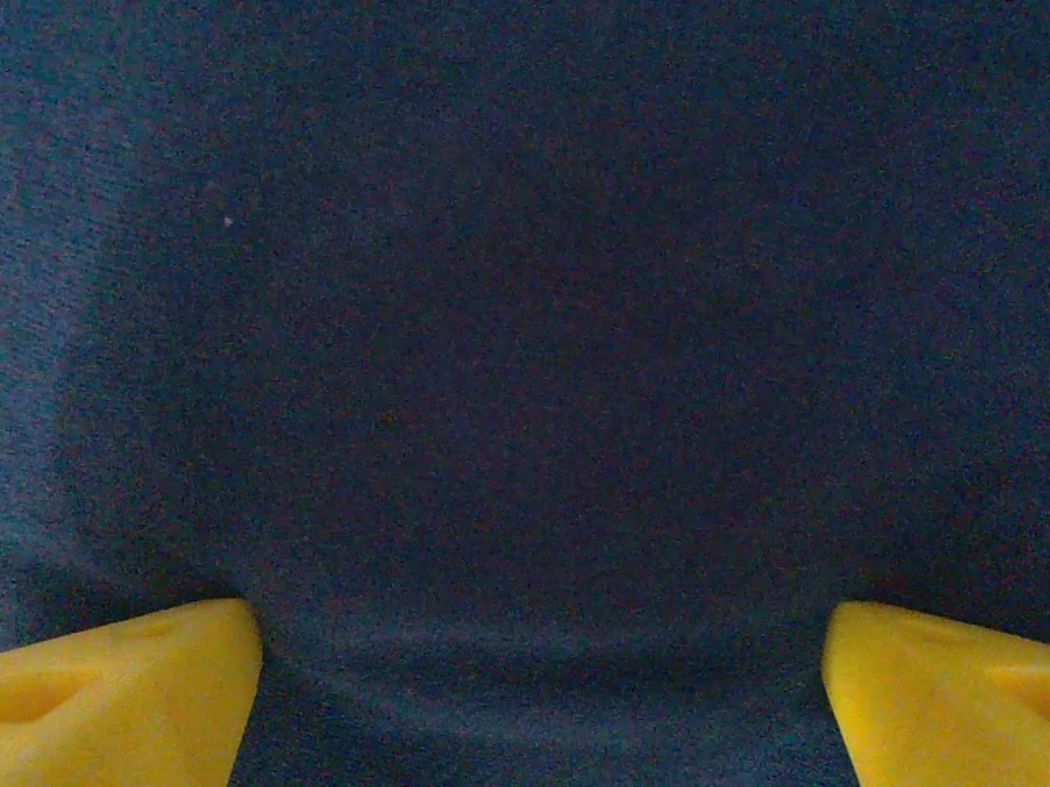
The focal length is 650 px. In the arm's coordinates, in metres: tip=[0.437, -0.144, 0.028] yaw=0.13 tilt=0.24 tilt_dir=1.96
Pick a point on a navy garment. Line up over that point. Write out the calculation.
Navy garment: at (552, 348)
Where the gripper would land: (542, 635)
Error right in the picture ≈ 0.001 m
Error up in the picture ≈ 0.042 m
Picture right, in the arm's axes = (cos(yaw), sin(yaw)) = (cos(0.13), sin(0.13)) = (0.992, 0.130)
Picture up, in the arm's axes = (-sin(yaw), cos(yaw)) = (-0.130, 0.992)
Move = error right × picture right + error up × picture up = 0.001 × (0.992, 0.130) + 0.042 × (-0.130, 0.992) = (-0.004, 0.042) m
Target = tip + move = (0.437, -0.144) + (-0.004, 0.042) = (0.433, -0.102) m
Length of the move = √((-0.004)² + 0.042²) = 0.042 m
Lined up before moving (within 0.02 m)? 0.042 ≥ 0.02, so no
